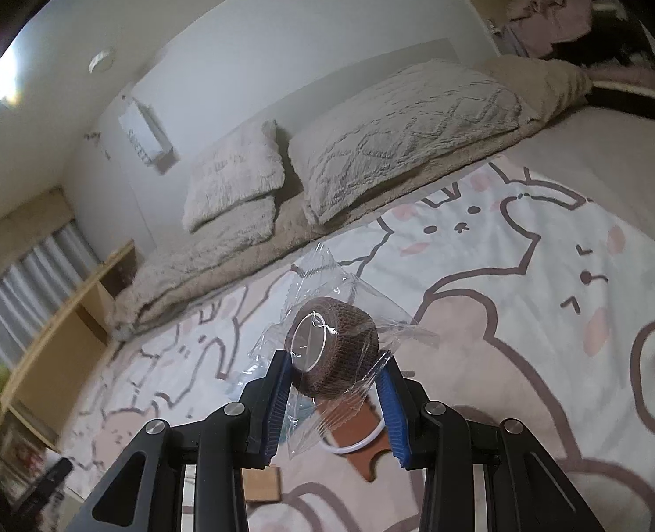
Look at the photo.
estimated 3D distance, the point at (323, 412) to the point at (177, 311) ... 0.814 meters.
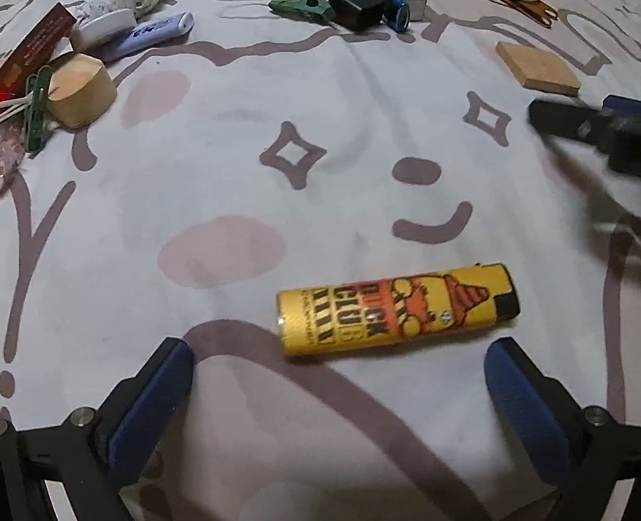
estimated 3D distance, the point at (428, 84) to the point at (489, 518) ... 0.194 meters.
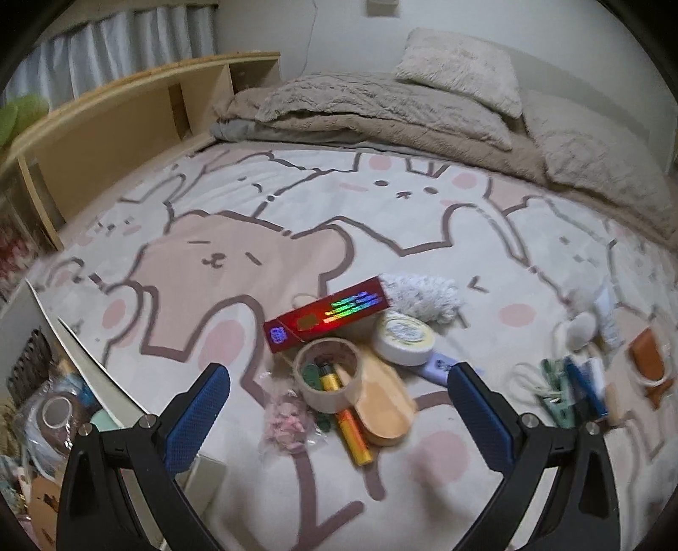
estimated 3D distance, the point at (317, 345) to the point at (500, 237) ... 0.294 meters.
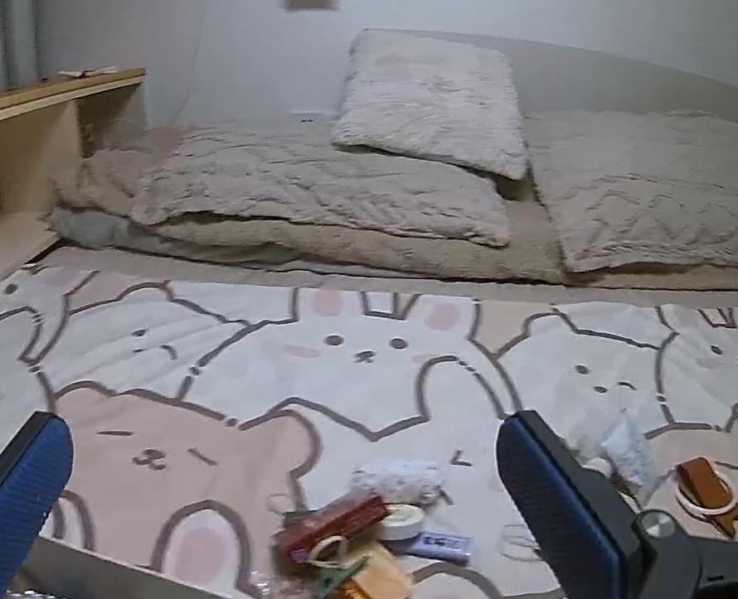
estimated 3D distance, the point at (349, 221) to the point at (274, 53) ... 0.564 meters.
